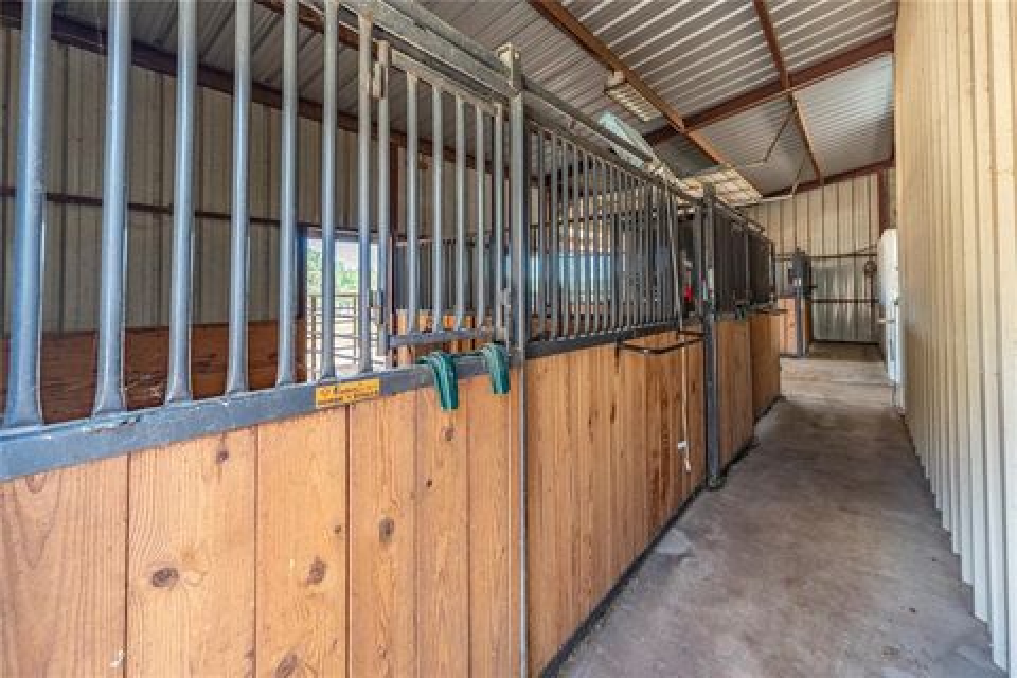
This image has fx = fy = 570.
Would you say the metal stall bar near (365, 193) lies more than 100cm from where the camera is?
yes

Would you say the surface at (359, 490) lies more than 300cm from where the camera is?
no

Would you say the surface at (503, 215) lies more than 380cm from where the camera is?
no

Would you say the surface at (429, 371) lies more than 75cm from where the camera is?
yes

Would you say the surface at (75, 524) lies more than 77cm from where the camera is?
yes

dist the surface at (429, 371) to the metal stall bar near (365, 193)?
0.544m

